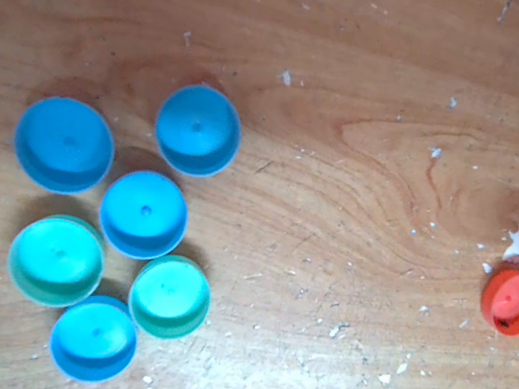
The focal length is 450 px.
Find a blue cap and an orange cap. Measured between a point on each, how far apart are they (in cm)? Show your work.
Blue cap: at (64, 145), depth: about 13.6 cm
Orange cap: at (513, 293), depth: about 19.8 cm
Offset across the image: about 17.2 cm
Depth offset = 19.8 - 13.6 = 6.2 cm
Distance = sqrt(offset across the image^2 + depth offset^2) = sqrt(17.2^2 + 6.2^2) = 18.3 cm
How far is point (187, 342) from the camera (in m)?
0.164
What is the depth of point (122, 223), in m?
0.148
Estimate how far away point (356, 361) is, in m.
0.187
